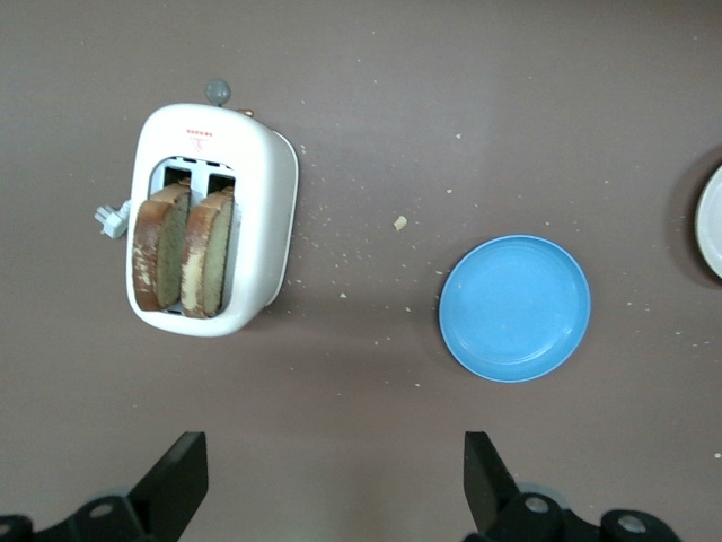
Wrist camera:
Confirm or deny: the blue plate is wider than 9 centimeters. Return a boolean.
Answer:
true
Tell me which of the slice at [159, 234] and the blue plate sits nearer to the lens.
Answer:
the slice
